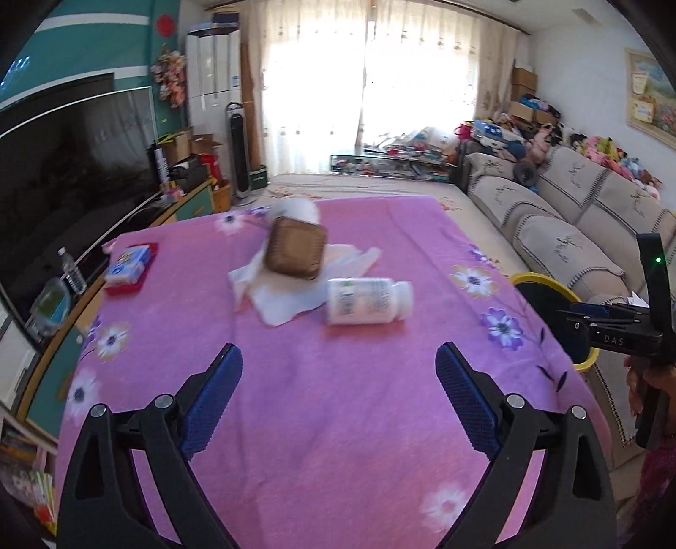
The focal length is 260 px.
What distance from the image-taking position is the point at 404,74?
1.994 meters

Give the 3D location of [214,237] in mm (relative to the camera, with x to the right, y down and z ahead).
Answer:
(-195, -65, 384)

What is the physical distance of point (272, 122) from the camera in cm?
237.5

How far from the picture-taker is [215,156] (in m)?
1.909

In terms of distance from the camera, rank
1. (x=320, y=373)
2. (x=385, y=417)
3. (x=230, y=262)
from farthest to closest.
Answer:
1. (x=230, y=262)
2. (x=320, y=373)
3. (x=385, y=417)

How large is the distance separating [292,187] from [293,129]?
0.902m

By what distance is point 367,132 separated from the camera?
249.5 cm

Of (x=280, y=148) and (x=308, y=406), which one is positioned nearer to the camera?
(x=308, y=406)

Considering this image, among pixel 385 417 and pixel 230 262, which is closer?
pixel 385 417

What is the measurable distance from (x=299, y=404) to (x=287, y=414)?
1.4 cm

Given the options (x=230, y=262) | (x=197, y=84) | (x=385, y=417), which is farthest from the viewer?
(x=197, y=84)

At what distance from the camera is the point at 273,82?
2.091 metres

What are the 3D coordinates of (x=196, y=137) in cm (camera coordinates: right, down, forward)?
(-116.1, -117.4, 170.9)

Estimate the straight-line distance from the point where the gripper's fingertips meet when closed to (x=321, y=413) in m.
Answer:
0.097

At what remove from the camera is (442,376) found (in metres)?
0.098

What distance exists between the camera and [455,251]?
0.377 meters

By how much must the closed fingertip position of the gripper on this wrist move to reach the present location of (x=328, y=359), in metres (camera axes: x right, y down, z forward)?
(-0.007, 0.040, 0.102)

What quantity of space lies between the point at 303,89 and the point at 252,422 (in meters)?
2.877

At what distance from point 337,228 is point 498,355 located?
29.5 cm

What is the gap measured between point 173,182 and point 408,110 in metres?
2.351

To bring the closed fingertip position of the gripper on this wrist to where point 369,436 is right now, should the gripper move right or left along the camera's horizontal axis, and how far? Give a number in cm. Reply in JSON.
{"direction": "right", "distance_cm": 2.7}

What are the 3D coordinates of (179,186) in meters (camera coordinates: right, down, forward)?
(-1.130, -0.669, 1.557)

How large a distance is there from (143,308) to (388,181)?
7.486ft

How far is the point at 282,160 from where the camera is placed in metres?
2.624

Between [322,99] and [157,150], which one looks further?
[322,99]

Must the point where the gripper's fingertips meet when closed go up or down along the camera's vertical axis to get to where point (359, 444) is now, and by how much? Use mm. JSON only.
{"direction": "down", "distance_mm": 93}

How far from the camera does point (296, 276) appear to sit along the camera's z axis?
0.304m
